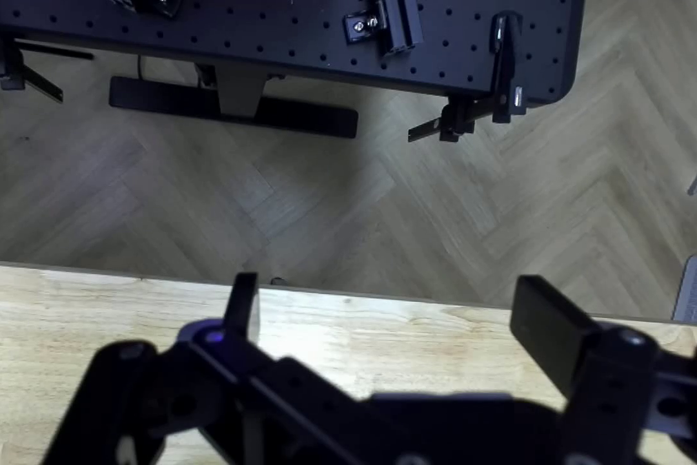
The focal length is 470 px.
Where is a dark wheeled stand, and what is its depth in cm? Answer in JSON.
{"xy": [170, 102], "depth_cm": 120.0}
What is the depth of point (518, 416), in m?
0.091
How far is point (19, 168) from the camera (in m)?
1.176
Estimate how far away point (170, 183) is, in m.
1.235
